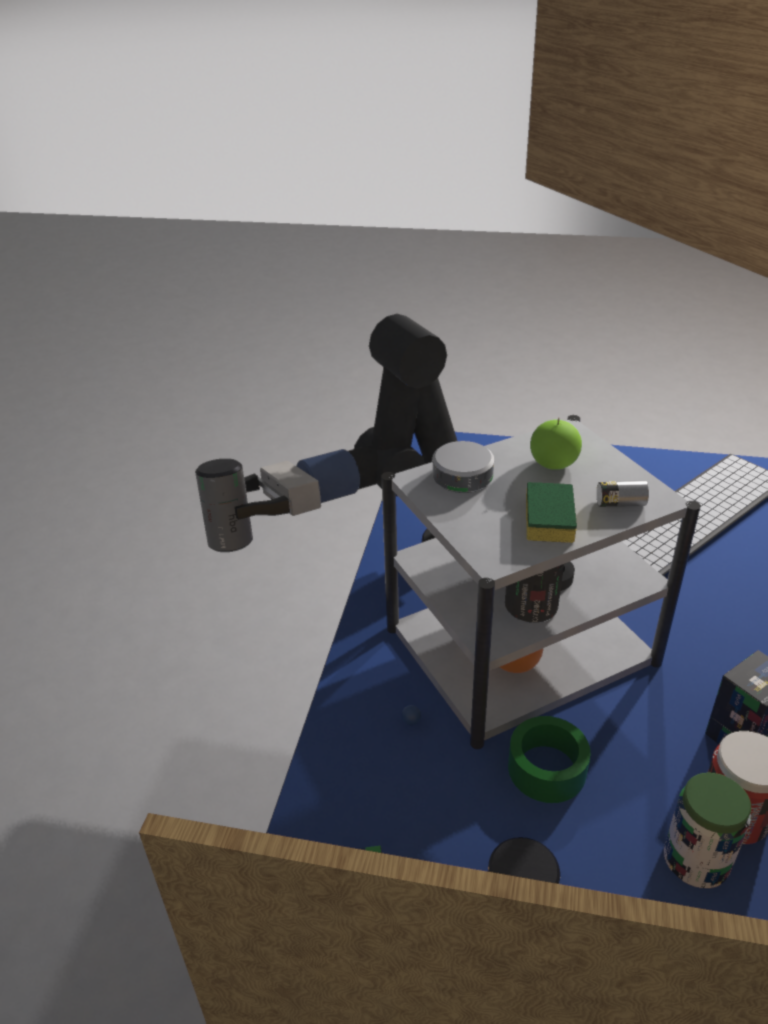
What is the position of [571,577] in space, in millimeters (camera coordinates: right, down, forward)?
(266, 93, 1204)

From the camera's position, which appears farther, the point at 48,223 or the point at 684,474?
the point at 48,223

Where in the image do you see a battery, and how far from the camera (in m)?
(622, 493), 1.105 m

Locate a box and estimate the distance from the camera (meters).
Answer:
(741,700), 1.114 meters

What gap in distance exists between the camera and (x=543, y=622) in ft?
3.802

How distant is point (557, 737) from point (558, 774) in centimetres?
8.1

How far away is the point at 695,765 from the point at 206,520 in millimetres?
755

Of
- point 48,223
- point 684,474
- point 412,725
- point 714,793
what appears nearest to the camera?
point 714,793

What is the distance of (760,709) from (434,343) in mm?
653

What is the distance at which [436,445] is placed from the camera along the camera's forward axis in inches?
52.56

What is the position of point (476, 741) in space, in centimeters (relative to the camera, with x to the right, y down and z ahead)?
(12.8, 31.8, 117.8)

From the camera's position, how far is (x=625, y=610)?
3.898ft

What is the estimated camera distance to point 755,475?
1.667 meters

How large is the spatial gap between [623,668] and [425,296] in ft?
11.891

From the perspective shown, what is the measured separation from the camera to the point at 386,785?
1.145 meters

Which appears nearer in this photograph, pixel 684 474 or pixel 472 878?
pixel 472 878

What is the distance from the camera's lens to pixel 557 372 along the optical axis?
12.735 ft

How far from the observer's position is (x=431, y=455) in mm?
1353

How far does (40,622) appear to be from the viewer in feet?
8.742
